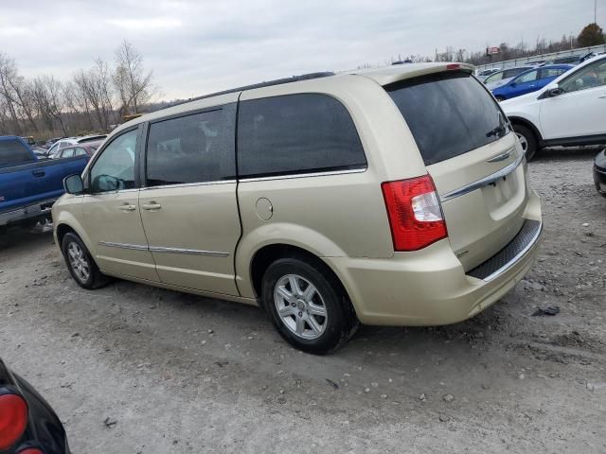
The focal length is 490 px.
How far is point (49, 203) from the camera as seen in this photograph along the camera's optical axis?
802cm

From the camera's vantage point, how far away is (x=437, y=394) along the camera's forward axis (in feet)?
9.52

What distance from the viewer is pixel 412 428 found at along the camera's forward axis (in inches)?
104

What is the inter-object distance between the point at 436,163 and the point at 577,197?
4.30 metres

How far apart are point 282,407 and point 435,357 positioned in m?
1.08

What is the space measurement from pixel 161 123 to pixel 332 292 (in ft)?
7.21

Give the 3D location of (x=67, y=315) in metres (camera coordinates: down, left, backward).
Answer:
(0.90, 2.39, -4.95)

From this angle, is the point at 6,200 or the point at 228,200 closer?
the point at 228,200

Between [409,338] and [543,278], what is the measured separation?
145 centimetres

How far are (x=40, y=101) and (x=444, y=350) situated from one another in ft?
232

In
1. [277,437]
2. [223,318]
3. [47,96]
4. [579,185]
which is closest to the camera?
[277,437]

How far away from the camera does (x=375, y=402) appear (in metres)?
2.91

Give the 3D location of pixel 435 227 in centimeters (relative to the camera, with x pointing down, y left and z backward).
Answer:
(0, -73, -271)

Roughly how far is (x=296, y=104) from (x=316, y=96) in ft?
0.55

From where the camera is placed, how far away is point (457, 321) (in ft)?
9.27

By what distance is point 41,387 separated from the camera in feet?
11.9

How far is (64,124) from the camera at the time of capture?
64562 millimetres

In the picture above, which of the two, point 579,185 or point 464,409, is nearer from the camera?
point 464,409

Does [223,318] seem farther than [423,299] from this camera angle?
Yes

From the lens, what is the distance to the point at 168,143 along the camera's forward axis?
405 centimetres

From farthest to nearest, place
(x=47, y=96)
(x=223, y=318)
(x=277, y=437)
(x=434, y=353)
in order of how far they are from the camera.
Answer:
(x=47, y=96)
(x=223, y=318)
(x=434, y=353)
(x=277, y=437)

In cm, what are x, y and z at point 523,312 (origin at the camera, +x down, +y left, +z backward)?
(64, -165, -365)

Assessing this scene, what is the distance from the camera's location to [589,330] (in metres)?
3.31
